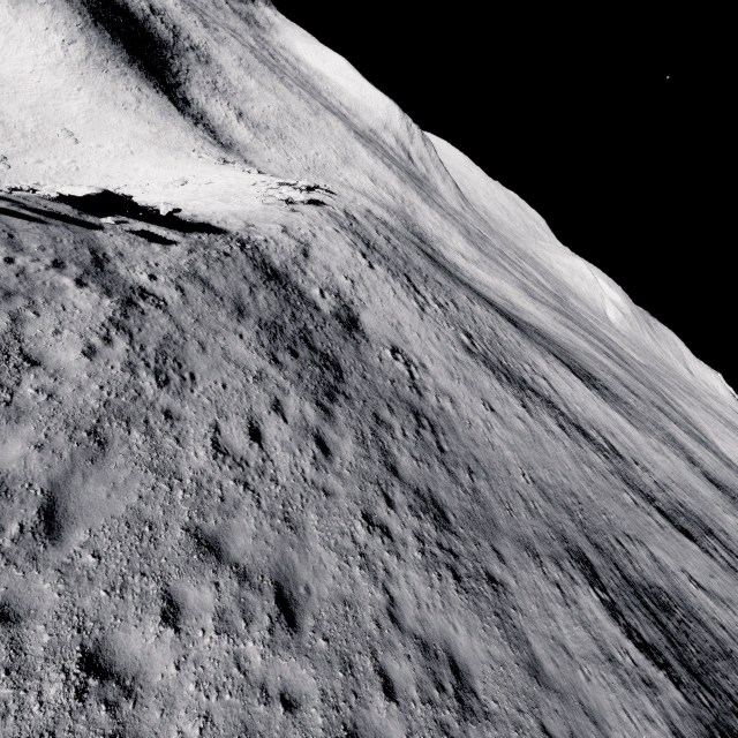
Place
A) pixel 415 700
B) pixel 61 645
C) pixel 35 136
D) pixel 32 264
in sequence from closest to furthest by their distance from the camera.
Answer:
pixel 61 645 → pixel 415 700 → pixel 32 264 → pixel 35 136

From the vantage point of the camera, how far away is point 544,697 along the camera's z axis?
850 cm

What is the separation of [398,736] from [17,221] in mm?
15498

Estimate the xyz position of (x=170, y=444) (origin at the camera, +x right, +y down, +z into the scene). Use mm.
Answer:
(-4211, 1599, 7812)

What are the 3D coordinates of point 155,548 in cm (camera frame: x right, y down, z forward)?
(-365, 306, 630)

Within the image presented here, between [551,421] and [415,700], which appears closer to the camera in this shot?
[415,700]

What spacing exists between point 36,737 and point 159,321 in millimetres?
8388

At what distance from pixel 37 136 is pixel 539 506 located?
6686 cm

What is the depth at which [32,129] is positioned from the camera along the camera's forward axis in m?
46.5

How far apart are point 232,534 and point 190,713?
2608 mm

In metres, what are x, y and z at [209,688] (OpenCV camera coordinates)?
(-2.33, 4.66, 5.38)

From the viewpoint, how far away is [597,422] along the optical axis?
102 feet

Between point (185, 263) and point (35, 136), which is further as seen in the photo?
point (35, 136)

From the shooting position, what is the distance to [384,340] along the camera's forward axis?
1794cm

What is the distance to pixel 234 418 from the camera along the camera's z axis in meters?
9.31

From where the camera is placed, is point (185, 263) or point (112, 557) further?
point (185, 263)

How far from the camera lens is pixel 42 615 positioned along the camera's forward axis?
498cm

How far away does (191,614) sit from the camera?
19.4ft

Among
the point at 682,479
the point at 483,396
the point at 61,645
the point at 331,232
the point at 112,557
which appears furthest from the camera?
the point at 682,479

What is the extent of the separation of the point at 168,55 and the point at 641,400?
11195 cm

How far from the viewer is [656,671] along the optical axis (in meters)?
11.2

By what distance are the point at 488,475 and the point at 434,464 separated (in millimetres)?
2993

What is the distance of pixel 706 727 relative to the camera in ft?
34.6
